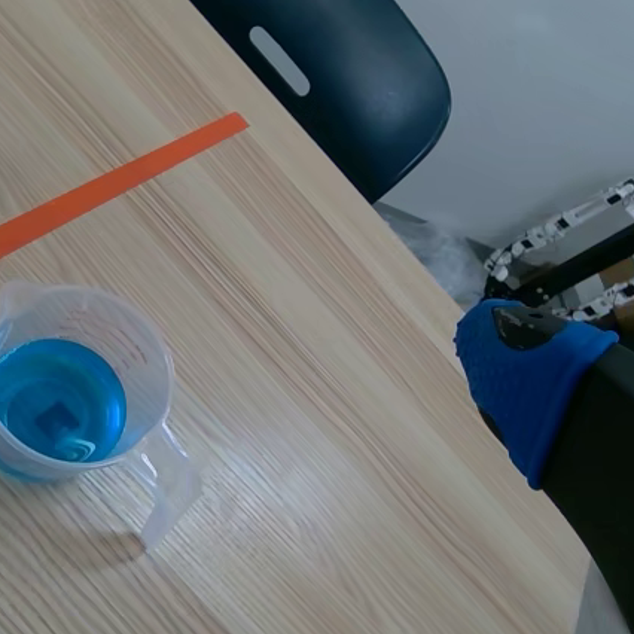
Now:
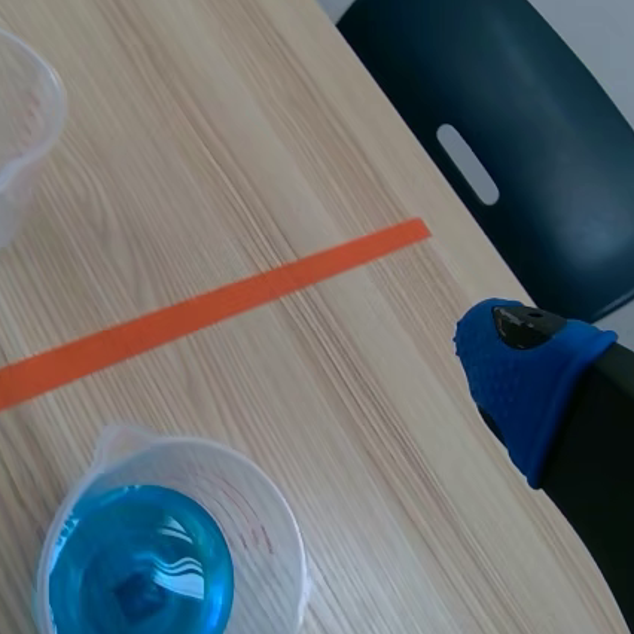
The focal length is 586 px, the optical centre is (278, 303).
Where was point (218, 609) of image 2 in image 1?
[117, 416]
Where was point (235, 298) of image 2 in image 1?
[87, 196]
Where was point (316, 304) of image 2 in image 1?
[157, 193]
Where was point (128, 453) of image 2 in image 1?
[24, 305]
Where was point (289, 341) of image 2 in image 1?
[140, 226]
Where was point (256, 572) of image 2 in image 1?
[139, 380]
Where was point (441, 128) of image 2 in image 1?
[252, 30]
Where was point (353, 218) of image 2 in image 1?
[179, 118]
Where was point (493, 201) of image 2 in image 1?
[305, 92]
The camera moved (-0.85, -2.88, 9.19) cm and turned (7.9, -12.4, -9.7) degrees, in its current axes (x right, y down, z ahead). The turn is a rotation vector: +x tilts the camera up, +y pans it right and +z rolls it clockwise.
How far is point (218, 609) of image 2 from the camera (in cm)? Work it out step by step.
In image 1: (117, 416)
Lens distortion: small
Without the rotation = (117, 416) rotated by (-7.9, 12.4, 9.7) degrees = (221, 478)
Parallax in y = 478 − 609 = -131 px
Pixels from centre = 478 − 303 = 175 px
Depth = (focal length × move down − pixels from centre × move ahead) / parallax = (586 × (-2.88) − 175 × 9.19) / (-131) = (-1687.68 − 1608.25) / (-131) = -3295.93 / (-131) = 25.2 cm
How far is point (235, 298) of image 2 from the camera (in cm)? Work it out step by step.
In image 1: (87, 196)
Lens distortion: small
Without the rotation = (87, 196) rotated by (-7.9, 12.4, 9.7) degrees = (234, 262)
Parallax in y = 262 − 298 = -36 px
Pixels from centre = 262 − 303 = -41 px
Depth = (focal length × move down − pixels from centre × move ahead) / parallax = (586 × (-2.88) − (-41) × 9.19) / (-36) = (-1687.68 − (-376.79)) / (-36) = -1310.89 / (-36) = 36.4 cm
